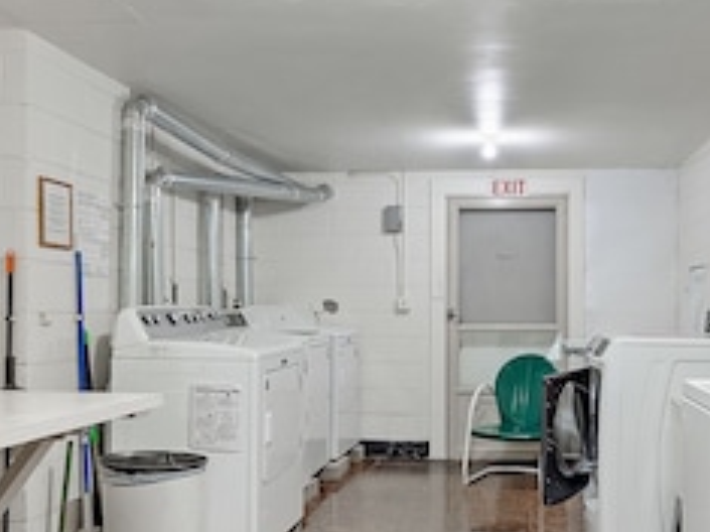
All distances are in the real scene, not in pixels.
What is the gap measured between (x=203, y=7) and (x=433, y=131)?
2088 millimetres

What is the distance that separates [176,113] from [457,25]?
1.91 meters

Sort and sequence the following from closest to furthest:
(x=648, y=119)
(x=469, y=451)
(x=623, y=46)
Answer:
(x=623, y=46), (x=648, y=119), (x=469, y=451)

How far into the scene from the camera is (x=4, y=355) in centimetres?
345

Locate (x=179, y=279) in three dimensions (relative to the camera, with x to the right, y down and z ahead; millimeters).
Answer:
(-1001, 100, 5199)

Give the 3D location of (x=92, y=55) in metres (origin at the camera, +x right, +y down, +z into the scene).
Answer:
(-1.06, -0.84, 3.77)

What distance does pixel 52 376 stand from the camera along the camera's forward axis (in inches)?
142

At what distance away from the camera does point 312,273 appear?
20.9 ft

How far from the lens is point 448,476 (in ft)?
18.3

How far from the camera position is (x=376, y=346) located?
20.6ft

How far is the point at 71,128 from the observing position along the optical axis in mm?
3789

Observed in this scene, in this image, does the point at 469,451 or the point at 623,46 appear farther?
the point at 469,451

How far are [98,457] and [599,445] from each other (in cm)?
197

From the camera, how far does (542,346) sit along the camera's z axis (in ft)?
20.5

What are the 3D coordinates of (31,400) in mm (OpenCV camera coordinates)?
(-929, 403, 2605)

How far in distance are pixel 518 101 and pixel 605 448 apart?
1.97 m

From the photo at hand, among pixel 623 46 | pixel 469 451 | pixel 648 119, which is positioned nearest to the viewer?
pixel 623 46

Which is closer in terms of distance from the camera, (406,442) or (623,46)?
(623,46)

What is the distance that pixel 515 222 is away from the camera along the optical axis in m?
6.32

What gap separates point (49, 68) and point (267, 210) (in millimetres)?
2877

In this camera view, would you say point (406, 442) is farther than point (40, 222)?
Yes

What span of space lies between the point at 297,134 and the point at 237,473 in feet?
7.64

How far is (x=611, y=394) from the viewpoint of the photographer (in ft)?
9.88
